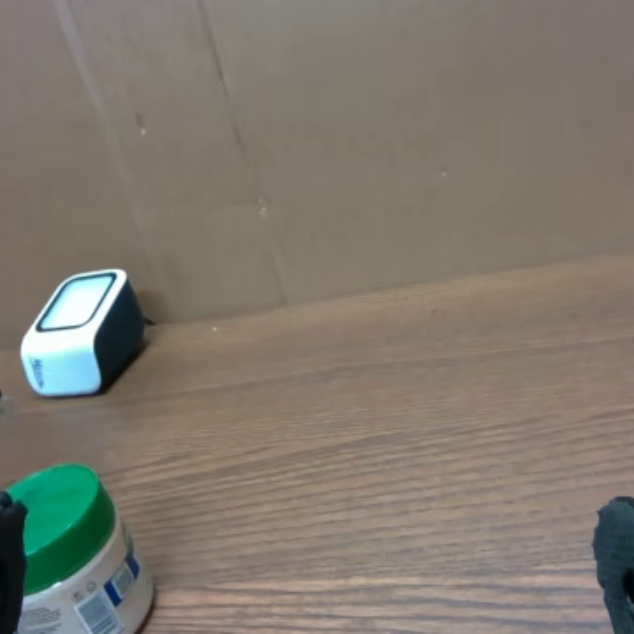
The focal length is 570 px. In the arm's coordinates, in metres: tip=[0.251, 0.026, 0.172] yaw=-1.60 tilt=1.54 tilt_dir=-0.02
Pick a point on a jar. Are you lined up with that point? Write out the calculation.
Jar: pixel (88, 583)
Spot straight below the gripper: below the picture
Gap right in the picture ≈ -0.151 m
Gap up in the picture ≈ 0.119 m
Picture right, in the arm's axes = (cos(yaw), sin(yaw)) = (cos(-1.60), sin(-1.60)) = (-0.029, -1.000)
Picture up, in the arm's axes = (-sin(yaw), cos(yaw)) = (1.000, -0.029)
Move = gap right × picture right + gap up × picture up = -0.151 × (-0.029, -1.000) + 0.119 × (1.000, -0.029) = (0.123, 0.148) m
Target = tip + move = (0.251, 0.026) + (0.123, 0.148) = (0.374, 0.174) m
Length of the move = √(0.123² + 0.148²) = 0.192 m
Lined up (within 0.02 m)? 0.192 ≥ 0.02, so no
